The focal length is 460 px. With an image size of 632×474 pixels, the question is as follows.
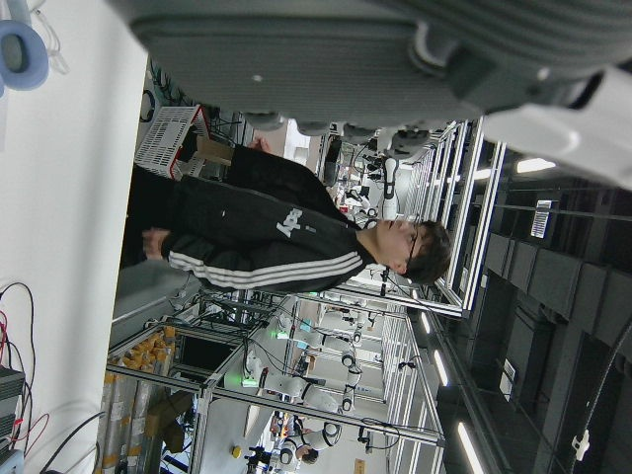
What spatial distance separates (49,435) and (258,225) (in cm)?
72.8

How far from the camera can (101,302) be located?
1068 millimetres

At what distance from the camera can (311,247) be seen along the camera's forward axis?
4.563ft

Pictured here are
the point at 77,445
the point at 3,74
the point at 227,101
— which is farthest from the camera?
the point at 77,445

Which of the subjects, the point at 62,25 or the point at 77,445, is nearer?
the point at 62,25

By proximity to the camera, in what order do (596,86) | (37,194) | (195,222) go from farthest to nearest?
1. (195,222)
2. (37,194)
3. (596,86)

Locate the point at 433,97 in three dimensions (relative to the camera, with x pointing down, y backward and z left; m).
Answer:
(-0.031, -0.102, -0.026)

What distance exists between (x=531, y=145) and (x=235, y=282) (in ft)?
4.124

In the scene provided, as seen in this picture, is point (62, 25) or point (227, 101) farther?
point (62, 25)

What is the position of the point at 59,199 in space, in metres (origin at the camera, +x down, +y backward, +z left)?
(-0.071, -0.925, 0.523)

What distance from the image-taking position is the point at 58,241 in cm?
94.0

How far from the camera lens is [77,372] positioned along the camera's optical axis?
103.8 cm

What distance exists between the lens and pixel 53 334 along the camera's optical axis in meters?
0.968

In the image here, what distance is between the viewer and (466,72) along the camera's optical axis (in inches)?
3.47

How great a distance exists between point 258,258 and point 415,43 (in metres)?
1.258

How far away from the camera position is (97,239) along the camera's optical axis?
102.3 cm

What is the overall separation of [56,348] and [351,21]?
3.592 ft

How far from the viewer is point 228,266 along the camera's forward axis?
1.302 m

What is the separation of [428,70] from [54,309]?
1.059m

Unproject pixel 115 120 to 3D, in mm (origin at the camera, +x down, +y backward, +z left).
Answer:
(-253, -1010, 448)

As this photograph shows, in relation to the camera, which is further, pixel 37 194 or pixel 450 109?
pixel 37 194

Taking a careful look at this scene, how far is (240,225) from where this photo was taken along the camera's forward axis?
4.509 feet

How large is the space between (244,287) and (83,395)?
1.580 feet
